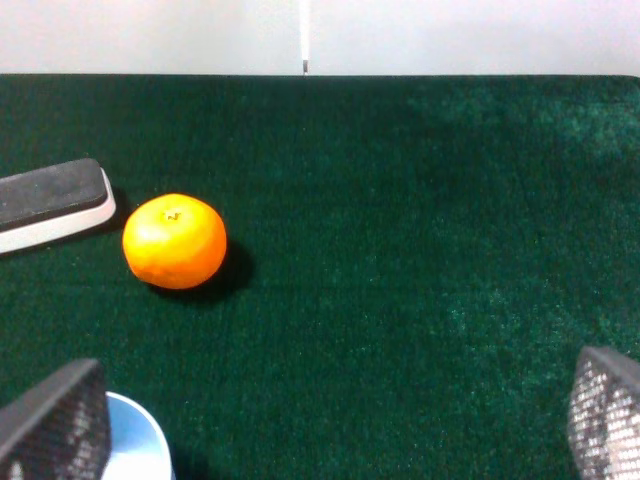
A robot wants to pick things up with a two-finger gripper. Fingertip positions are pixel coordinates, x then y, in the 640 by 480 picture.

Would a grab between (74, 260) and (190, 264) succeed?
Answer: No

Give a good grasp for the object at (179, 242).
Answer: [[117, 263], [235, 234]]

